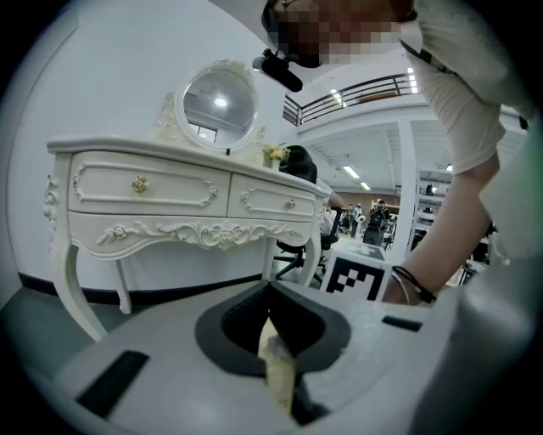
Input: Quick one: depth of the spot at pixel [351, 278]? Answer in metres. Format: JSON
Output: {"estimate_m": 0.109}
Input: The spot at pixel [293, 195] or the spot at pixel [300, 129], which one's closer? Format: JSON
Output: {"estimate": "spot at pixel [293, 195]"}
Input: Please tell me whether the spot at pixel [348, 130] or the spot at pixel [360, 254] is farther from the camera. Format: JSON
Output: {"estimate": "spot at pixel [348, 130]"}
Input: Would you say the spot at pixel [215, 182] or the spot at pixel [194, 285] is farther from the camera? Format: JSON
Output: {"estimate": "spot at pixel [194, 285]"}
